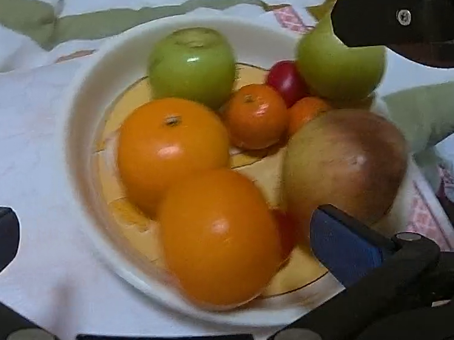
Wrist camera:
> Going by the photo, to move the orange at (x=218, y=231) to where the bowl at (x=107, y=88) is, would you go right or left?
left
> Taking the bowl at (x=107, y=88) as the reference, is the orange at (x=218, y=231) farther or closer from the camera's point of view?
closer
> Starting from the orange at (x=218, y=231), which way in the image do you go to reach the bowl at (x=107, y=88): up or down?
up
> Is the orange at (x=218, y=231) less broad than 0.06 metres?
Yes.
